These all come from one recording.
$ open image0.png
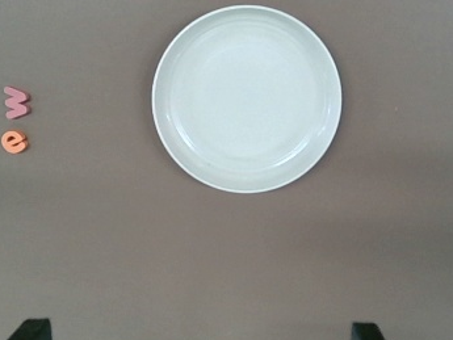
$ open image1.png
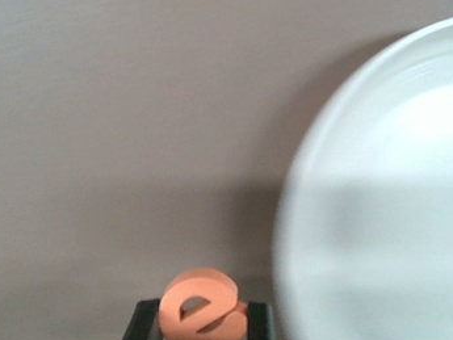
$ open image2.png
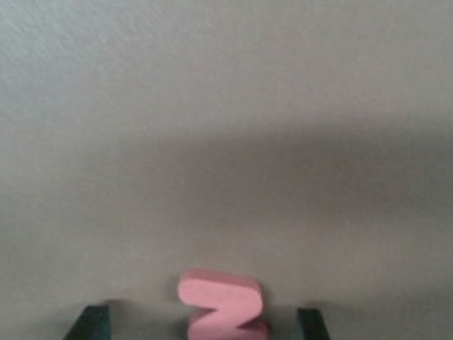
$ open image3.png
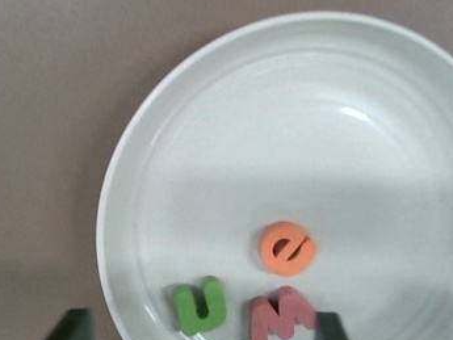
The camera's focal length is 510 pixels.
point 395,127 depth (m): 0.242
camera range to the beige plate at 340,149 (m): 0.243
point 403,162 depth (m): 0.246
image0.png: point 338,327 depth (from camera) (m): 0.631
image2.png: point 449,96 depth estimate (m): 0.148
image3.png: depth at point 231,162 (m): 0.239
